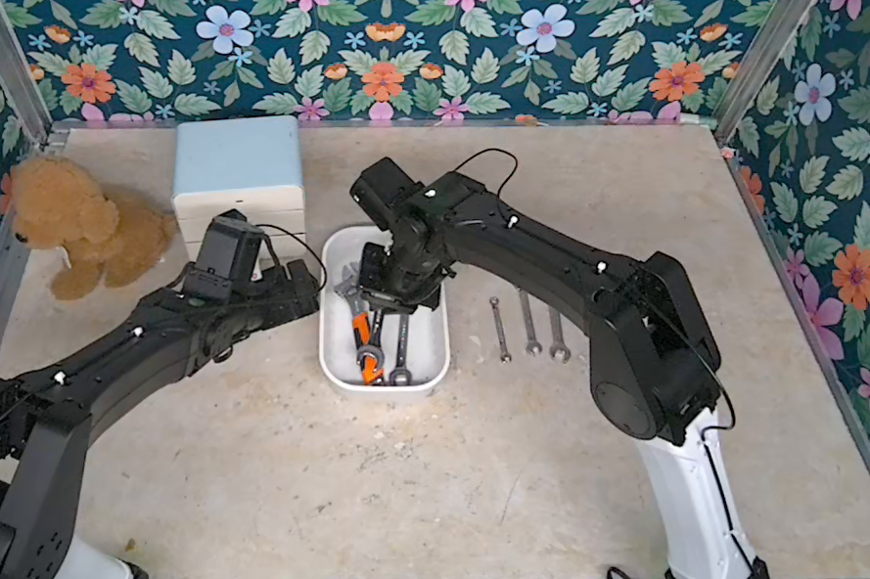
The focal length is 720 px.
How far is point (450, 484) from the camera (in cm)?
85.6
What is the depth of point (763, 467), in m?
0.86
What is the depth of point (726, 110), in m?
1.22
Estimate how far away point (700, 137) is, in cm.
122.4
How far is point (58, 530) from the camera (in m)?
0.47
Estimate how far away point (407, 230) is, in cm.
71.3
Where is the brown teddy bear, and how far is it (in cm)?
(102, 234), 92.2 cm
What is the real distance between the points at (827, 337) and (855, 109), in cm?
32.4
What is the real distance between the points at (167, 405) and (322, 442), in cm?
20.6
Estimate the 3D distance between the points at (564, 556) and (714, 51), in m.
0.81
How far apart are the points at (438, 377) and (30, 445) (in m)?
0.53
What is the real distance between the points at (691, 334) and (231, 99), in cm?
85.0
